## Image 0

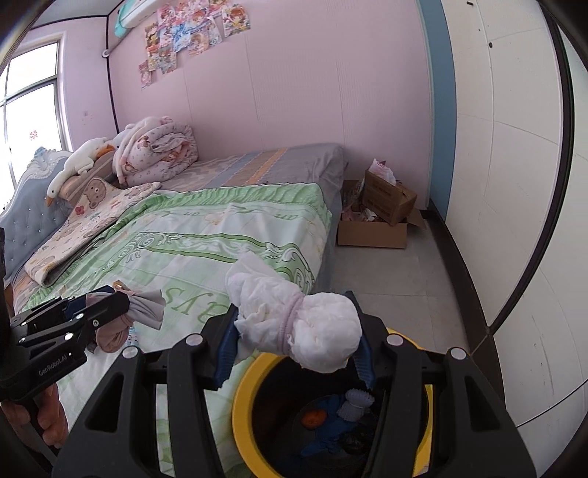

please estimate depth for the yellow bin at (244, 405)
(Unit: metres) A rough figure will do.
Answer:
0.22 m
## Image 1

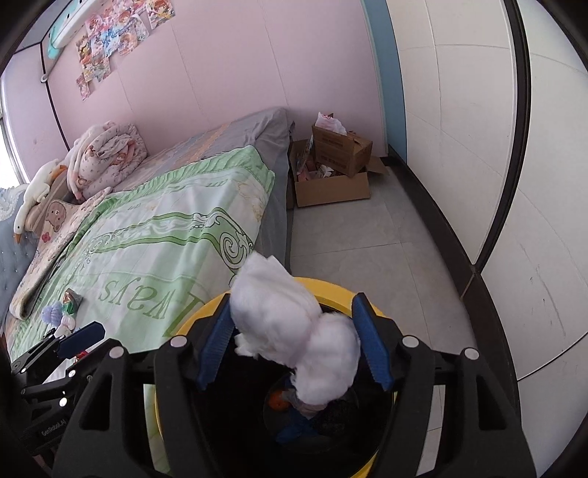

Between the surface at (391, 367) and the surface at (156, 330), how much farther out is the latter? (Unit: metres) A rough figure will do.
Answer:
0.18 m
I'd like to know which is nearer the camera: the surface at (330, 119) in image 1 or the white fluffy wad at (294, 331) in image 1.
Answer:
the white fluffy wad at (294, 331) in image 1
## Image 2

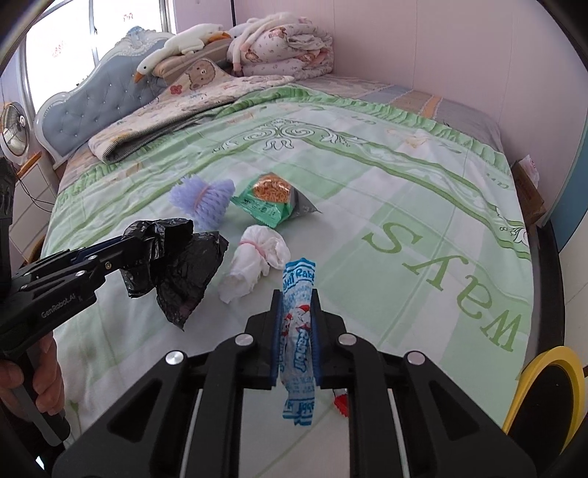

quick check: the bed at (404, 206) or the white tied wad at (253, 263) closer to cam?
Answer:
the white tied wad
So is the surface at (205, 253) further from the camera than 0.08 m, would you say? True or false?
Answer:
true
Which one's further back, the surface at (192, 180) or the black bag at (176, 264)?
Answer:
the surface at (192, 180)
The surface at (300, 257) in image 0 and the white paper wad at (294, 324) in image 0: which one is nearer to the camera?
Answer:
the white paper wad at (294, 324) in image 0
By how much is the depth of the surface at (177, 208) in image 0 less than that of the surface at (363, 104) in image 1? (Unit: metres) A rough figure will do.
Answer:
0.40 m
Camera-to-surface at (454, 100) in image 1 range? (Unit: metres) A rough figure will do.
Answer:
0.46 m
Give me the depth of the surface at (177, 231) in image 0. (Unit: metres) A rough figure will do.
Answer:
0.64 m
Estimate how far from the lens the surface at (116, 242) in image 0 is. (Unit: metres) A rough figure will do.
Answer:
0.67 m
